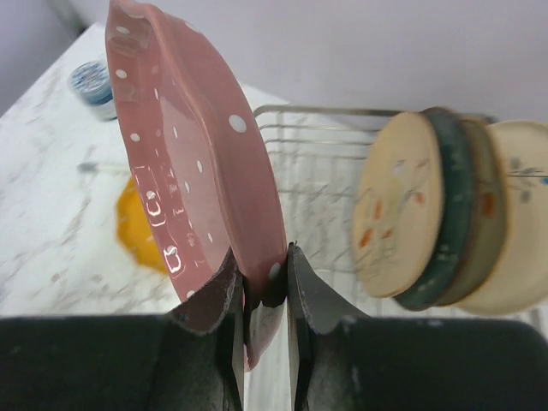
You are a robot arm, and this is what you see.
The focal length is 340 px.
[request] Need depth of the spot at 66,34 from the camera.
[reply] About 681mm.
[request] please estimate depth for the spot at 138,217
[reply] I'd estimate 491mm.
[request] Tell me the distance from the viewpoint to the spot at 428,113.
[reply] That's 318mm.
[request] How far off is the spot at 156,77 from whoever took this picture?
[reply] The depth is 208mm.
